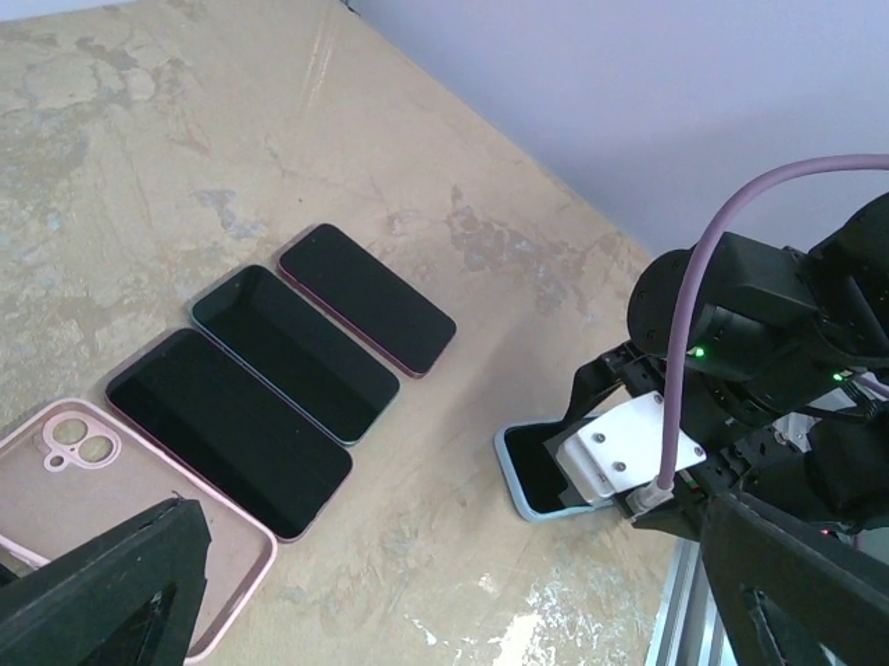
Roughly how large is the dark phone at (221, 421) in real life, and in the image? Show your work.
True size ≈ 14.5 cm
Endpoints: (141, 359), (326, 503)
Size in pixels = sqrt((326 - 141)^2 + (503 - 359)^2) = 234 px
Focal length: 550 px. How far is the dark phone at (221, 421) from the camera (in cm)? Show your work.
Distance from the camera = focal length * true size / size in pixels = 550 * 14.5 / 234 = 34.1 cm
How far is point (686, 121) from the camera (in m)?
0.645
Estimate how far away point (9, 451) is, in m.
0.281
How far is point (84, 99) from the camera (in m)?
0.433
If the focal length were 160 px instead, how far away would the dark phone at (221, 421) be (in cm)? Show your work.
Distance from the camera = focal length * true size / size in pixels = 160 * 14.5 / 234 = 9.9 cm
